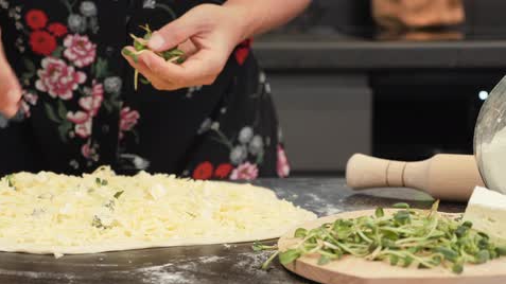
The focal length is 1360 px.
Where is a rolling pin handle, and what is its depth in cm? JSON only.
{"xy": [373, 172], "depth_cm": 178.1}
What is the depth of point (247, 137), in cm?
202.7
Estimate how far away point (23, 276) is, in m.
1.424
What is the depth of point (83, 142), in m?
1.974
